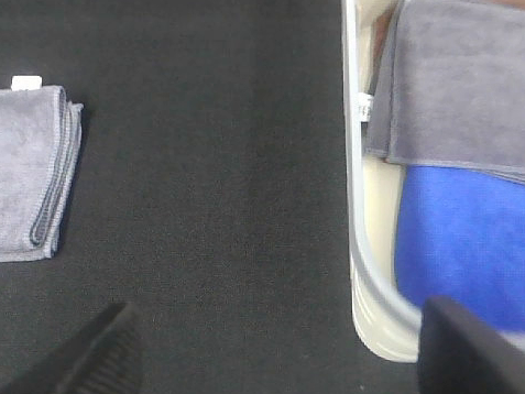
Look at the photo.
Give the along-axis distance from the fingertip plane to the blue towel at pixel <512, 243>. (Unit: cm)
27 centimetres
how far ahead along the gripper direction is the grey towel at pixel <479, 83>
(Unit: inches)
15 inches
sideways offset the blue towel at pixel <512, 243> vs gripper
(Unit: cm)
19 centimetres right
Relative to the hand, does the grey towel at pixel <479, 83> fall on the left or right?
right
